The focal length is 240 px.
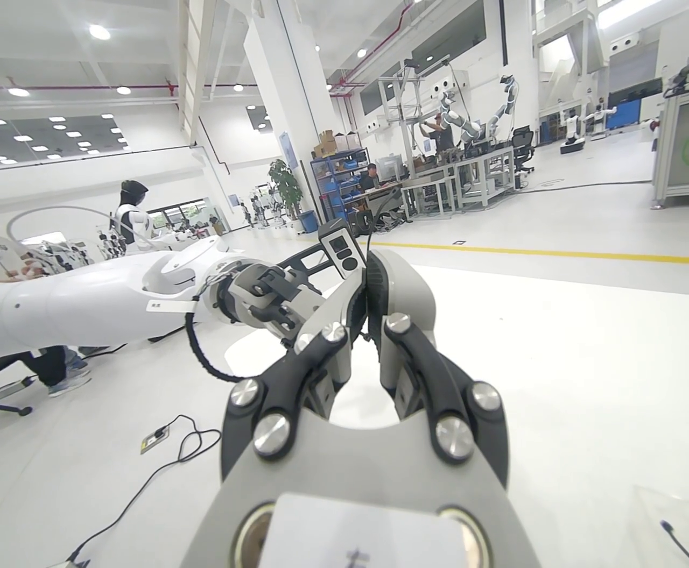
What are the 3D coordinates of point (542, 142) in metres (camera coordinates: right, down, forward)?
(4.306, -2.976, 5.814)

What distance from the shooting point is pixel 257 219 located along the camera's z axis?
6.785 metres

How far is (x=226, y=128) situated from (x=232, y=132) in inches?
6.11

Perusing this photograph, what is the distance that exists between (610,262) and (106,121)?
9283 mm

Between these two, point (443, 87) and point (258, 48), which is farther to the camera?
point (258, 48)

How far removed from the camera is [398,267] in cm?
10.5

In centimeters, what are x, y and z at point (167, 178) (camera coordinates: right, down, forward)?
(-514.7, -226.0, 625.0)

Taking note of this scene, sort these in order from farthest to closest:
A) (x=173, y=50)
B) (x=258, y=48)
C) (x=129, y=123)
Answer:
(x=129, y=123) → (x=173, y=50) → (x=258, y=48)

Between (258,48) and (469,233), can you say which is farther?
(258,48)

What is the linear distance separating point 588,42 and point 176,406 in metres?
7.987

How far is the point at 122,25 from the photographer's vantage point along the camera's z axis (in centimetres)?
431.6

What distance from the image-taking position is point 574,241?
209.0 centimetres

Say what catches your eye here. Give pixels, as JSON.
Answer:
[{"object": "black zip tie", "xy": [380, 206]}]

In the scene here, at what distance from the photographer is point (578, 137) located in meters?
5.126

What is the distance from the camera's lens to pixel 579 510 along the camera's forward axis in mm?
210

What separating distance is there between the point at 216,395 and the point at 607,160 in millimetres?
6320

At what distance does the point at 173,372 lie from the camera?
1.881m

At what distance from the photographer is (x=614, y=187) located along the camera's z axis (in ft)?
9.964
